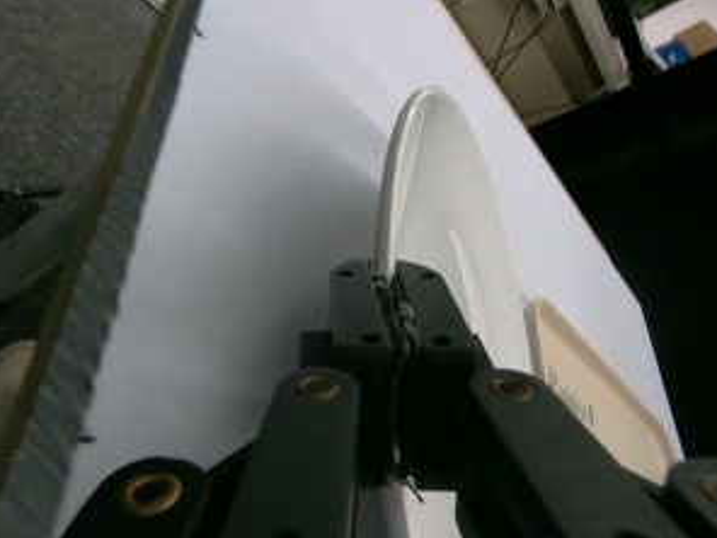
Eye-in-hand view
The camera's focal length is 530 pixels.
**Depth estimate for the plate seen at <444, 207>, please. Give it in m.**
0.238m

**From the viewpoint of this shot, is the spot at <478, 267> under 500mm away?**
yes

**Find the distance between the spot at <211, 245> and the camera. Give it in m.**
0.139m

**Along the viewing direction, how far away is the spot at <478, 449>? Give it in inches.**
2.8in

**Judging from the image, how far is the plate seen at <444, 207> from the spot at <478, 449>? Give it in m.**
0.176m

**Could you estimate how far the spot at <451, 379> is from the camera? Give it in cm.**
8.4cm

